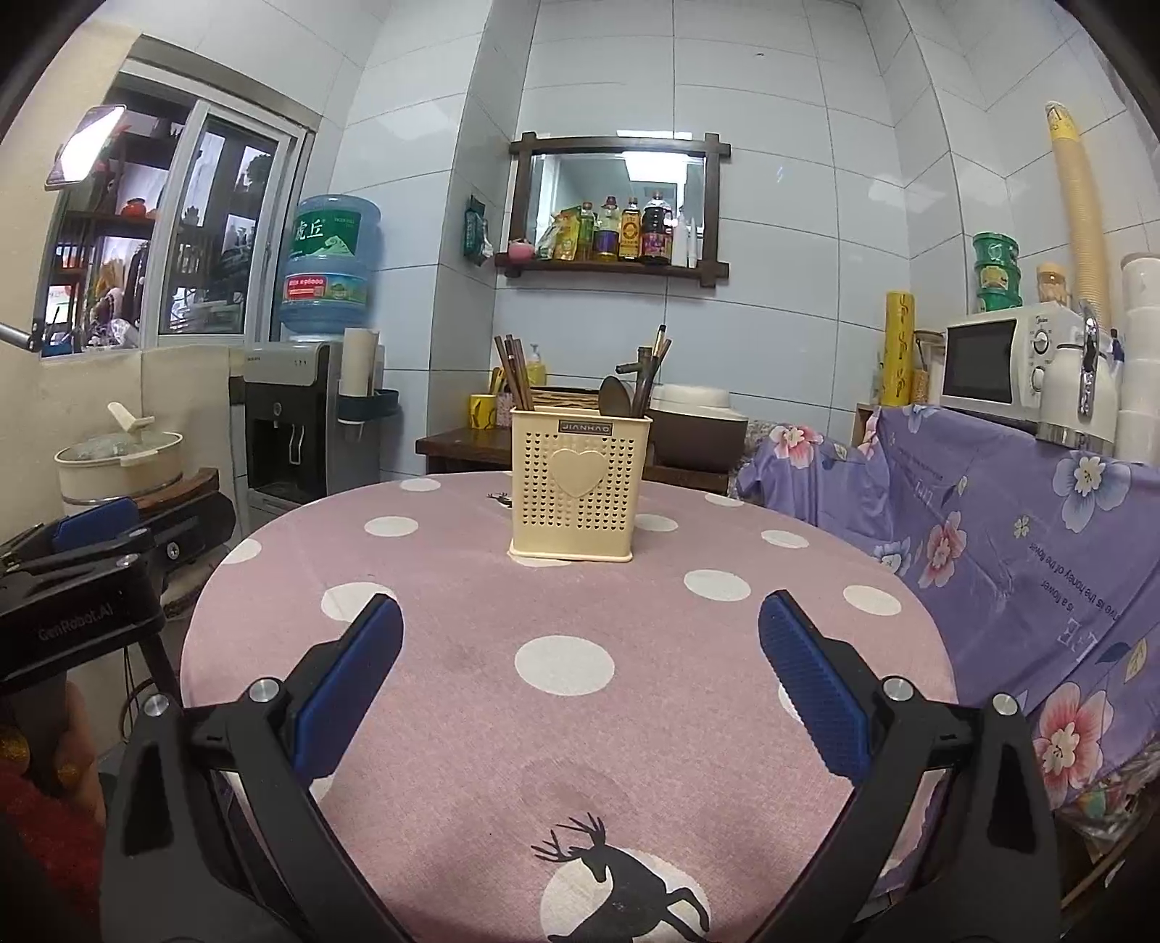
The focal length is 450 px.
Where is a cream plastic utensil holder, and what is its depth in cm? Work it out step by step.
Position in the image: (578, 463)
Endpoints: (513, 480), (639, 488)
Apparent size = √((639 - 513)² + (488 - 480)²) = 126 px
True size ≈ 12.9 cm
Depth = focal length × true size / apparent size = 450 × 12.9 / 126 = 46.1 cm
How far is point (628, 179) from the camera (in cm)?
130.7
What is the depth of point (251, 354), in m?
0.929
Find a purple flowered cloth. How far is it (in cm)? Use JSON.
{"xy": [956, 492], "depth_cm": 65.4}
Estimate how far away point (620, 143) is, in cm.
123.1
